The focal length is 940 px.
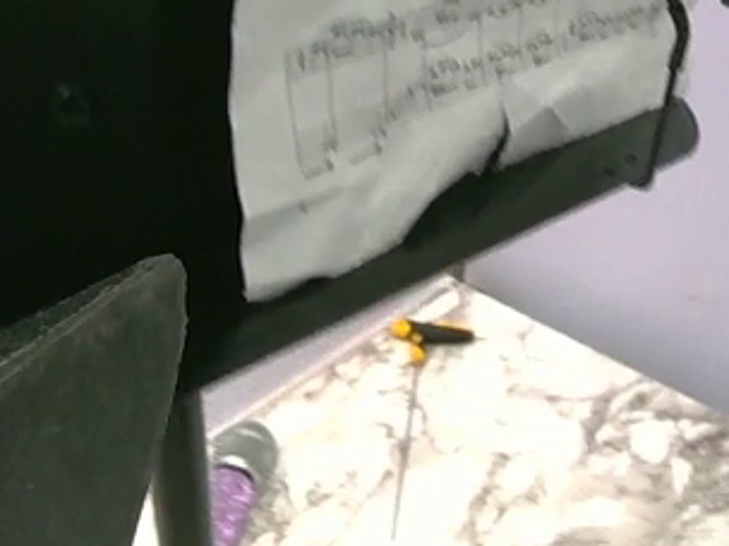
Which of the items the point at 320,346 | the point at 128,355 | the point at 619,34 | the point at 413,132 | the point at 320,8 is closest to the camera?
the point at 128,355

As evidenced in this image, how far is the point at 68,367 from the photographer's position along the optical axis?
11.8cm

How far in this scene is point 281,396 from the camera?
33.93 inches

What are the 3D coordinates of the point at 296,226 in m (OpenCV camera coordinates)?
(-0.016, -0.012, 0.233)

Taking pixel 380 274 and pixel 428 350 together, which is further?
pixel 428 350

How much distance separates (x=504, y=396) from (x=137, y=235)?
0.68m

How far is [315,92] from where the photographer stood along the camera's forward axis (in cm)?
22.2

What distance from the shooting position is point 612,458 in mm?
789

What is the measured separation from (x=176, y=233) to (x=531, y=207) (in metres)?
0.11

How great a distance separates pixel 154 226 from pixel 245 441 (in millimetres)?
552

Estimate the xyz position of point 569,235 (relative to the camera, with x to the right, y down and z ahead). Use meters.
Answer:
(0.204, -0.037, 0.926)

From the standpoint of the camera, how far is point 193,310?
22.7 cm

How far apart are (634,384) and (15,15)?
0.77 m

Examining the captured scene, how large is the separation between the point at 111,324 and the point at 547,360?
2.628ft

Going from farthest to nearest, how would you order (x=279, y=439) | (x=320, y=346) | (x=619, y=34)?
(x=320, y=346)
(x=279, y=439)
(x=619, y=34)

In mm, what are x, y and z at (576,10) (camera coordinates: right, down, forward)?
(66, -82, 282)

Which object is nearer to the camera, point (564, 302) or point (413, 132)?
point (413, 132)

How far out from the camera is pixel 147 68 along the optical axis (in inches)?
7.83

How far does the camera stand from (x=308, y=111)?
0.728 ft

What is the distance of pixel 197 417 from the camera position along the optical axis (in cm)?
30.8

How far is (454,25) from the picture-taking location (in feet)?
0.81
